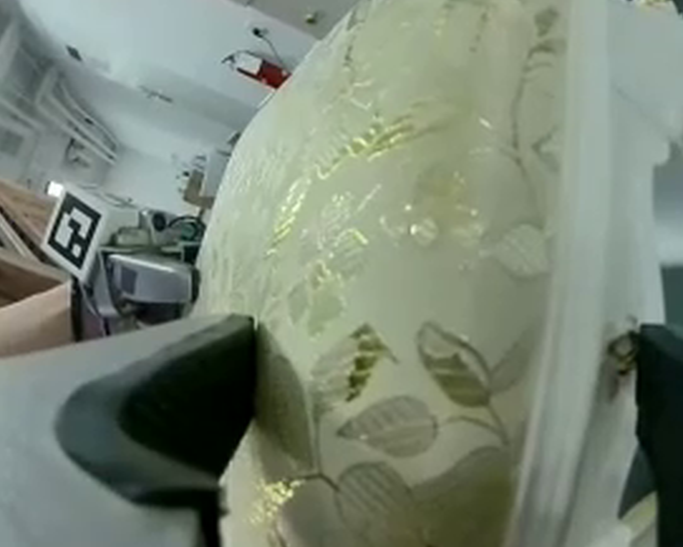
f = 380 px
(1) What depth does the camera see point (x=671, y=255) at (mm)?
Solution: 322
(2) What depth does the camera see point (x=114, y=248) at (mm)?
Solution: 310
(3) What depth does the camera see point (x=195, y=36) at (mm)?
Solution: 1909
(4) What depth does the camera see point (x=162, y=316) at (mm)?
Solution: 304
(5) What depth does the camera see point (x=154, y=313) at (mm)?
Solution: 305
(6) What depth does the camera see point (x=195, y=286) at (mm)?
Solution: 283
